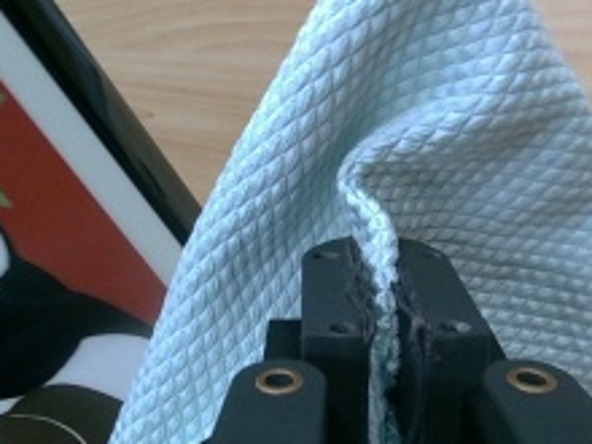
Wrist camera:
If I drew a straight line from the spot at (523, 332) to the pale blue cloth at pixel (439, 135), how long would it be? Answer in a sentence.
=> The real-world distance between the spot at (523, 332) and the pale blue cloth at pixel (439, 135) is approximately 47 mm.
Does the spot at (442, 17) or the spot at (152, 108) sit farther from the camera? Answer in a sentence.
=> Looking at the spot at (442, 17) and the spot at (152, 108), the one further back is the spot at (152, 108).
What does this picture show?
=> A black gripper pinches a pale blue textured cloth above a light wooden surface, with a red, white and black item partly visible at the left.
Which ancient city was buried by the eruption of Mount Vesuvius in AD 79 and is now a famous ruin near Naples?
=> Pompeii
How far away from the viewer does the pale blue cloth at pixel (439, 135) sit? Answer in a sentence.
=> The image puts the pale blue cloth at pixel (439, 135) at a depth of 98 mm.
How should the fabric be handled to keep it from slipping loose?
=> Keep a firm pinch and lift slowly.
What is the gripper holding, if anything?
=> It is holding a fold of pale blue cloth between its jaws.
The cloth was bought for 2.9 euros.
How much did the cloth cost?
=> The cloth cost 2.9 euros.
